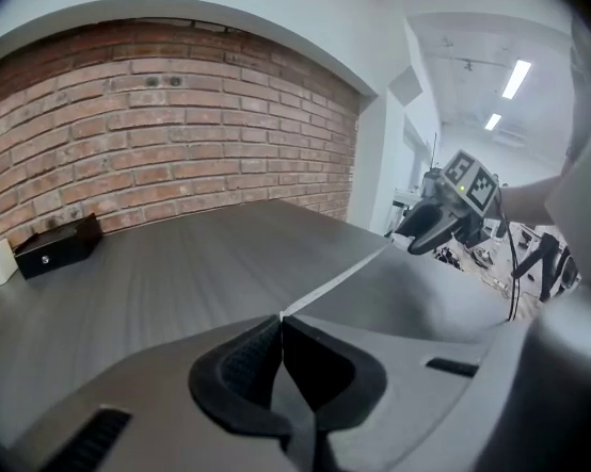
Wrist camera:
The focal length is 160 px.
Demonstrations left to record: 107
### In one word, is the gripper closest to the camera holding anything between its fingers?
No

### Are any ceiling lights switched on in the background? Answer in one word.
Yes

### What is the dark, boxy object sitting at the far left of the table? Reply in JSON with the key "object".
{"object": "black box"}

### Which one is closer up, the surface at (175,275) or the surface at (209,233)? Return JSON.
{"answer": "surface at (175,275)"}

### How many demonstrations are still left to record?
There are 107 demonstrations left to record.

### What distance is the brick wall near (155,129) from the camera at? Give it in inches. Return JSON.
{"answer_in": 12.9}

